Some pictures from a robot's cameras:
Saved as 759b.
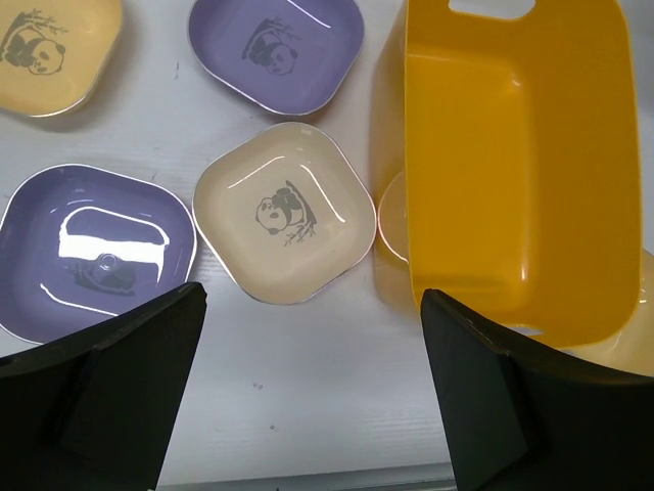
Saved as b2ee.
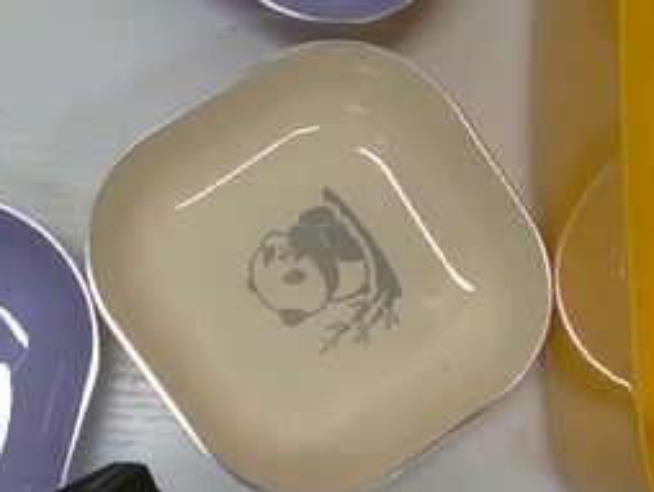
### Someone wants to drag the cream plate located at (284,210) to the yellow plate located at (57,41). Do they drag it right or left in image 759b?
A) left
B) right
A

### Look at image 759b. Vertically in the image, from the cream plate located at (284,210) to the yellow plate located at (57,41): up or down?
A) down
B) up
B

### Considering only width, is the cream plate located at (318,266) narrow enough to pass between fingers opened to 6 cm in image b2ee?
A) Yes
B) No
B

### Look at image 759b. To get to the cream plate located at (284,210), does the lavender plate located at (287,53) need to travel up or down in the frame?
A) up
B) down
B

